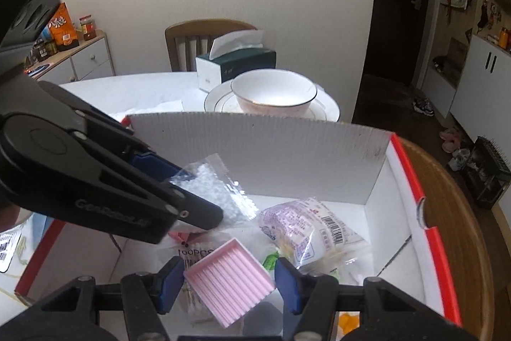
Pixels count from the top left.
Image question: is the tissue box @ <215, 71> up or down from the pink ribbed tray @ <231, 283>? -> Up
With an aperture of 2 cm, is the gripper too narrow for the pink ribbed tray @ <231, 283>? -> Yes
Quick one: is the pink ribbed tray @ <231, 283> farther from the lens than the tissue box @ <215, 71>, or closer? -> Closer
